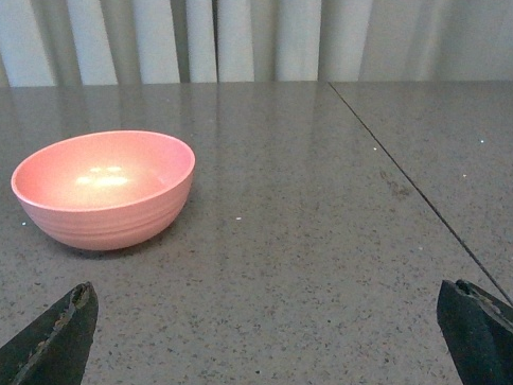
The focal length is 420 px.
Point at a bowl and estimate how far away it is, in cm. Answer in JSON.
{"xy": [105, 188], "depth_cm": 38.6}
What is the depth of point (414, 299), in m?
0.27
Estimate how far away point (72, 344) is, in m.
0.09
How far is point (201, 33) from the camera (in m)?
0.67
